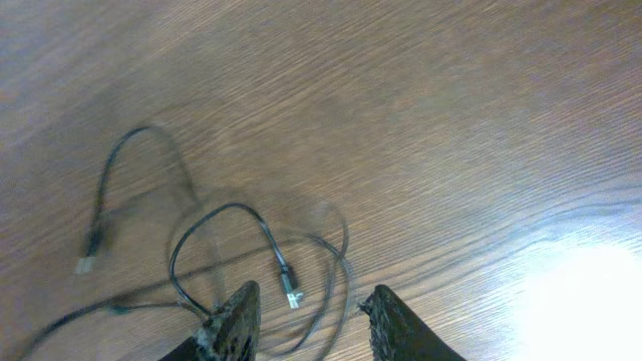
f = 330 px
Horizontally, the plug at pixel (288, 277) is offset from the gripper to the left.
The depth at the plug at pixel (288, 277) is 10.2 in.
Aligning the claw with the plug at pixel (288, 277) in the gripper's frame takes 1.0 in to the left and 4.2 in down.
